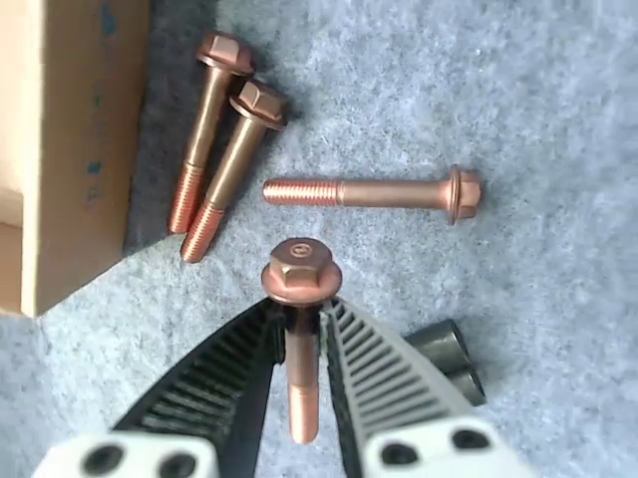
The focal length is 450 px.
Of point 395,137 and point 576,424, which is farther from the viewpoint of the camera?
point 576,424

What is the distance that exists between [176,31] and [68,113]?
5.1 centimetres

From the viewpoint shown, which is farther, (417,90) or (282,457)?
(282,457)

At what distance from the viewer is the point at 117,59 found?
0.14 meters

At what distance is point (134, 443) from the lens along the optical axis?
75mm

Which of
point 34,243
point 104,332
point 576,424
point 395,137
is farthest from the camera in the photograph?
point 104,332

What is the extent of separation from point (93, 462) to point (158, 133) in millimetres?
125

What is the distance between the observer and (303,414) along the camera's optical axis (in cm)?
13.9

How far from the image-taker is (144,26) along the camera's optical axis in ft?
0.50

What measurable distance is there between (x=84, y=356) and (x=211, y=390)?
0.15 meters

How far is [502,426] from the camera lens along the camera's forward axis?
0.612 feet

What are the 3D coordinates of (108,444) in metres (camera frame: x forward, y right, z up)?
(0.074, -0.035, -0.034)

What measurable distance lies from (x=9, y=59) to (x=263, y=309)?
0.14 m

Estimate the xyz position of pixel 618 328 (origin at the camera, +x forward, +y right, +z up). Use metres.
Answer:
(0.167, 0.111, -0.033)

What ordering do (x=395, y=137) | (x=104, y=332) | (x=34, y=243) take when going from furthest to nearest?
(x=104, y=332), (x=395, y=137), (x=34, y=243)

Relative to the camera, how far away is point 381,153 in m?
0.16

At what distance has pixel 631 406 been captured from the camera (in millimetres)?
176

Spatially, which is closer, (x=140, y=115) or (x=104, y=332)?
(x=140, y=115)

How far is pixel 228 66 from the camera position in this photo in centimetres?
14.1

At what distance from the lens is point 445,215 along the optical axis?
0.535ft

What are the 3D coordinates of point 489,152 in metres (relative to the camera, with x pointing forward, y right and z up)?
(0.154, 0.058, 0.029)

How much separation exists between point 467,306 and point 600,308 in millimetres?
47

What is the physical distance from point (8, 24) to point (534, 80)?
185 mm
